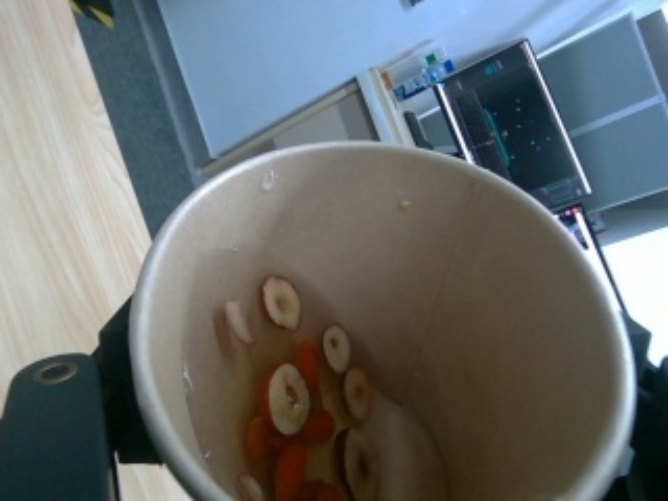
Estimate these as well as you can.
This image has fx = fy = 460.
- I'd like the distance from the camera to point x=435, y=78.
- About 1.48 m
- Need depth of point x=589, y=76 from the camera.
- About 1.78 m
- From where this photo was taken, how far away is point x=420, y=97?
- About 1.68 m
